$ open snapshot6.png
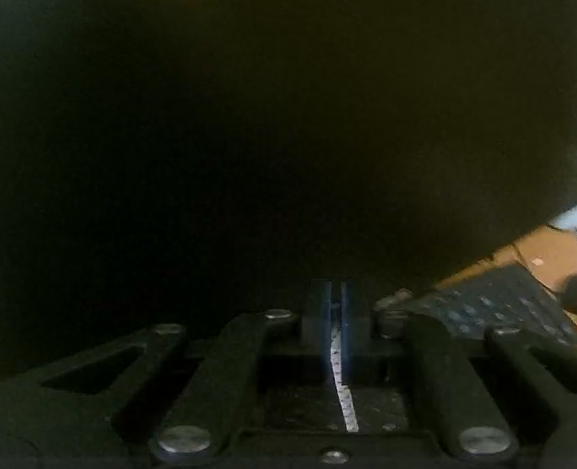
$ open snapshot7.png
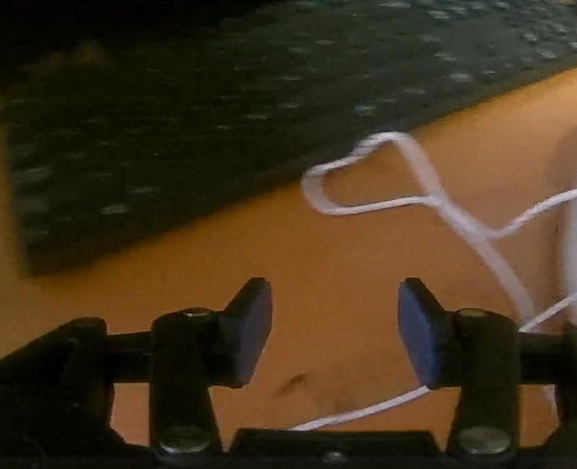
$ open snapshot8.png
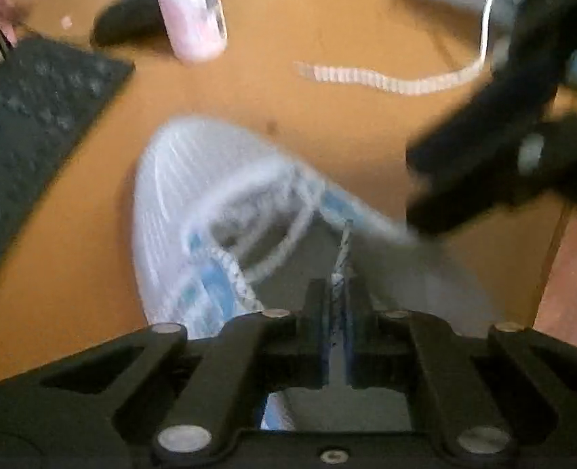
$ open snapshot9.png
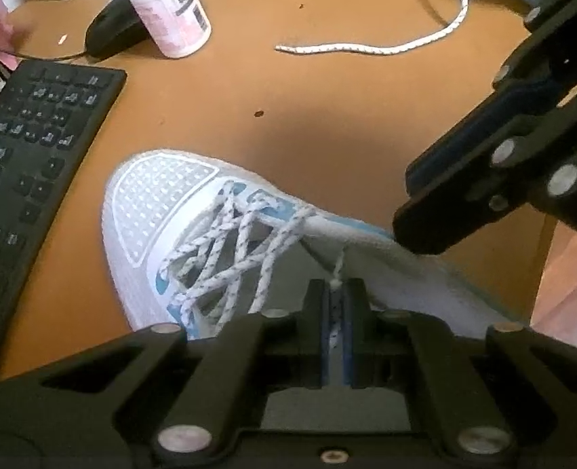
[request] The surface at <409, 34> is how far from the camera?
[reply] 32.2 centimetres
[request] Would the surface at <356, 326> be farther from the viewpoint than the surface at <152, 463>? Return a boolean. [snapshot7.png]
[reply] true
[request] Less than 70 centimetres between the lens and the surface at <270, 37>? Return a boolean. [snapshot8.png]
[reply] true
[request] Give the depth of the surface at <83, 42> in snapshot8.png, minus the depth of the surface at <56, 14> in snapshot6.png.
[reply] 22.0 centimetres
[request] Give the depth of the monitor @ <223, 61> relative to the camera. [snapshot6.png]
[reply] 23.0 centimetres
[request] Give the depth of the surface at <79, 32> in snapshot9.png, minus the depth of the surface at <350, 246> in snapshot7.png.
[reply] 18.3 centimetres
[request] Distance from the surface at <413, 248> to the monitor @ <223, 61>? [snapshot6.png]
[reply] 18.1 centimetres
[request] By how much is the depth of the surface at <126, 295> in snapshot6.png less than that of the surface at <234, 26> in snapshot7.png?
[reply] 5.8 centimetres
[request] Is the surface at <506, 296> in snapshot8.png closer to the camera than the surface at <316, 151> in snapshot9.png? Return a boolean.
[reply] true
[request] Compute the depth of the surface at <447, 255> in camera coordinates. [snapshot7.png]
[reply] 25.4 centimetres
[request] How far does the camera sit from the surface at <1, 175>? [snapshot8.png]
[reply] 30.5 centimetres
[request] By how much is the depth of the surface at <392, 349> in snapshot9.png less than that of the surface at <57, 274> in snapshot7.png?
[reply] 15.1 centimetres
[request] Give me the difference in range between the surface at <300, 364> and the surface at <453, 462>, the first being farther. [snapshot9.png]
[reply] 4.8 centimetres
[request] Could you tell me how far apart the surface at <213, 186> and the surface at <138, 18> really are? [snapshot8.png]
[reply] 23.0 centimetres
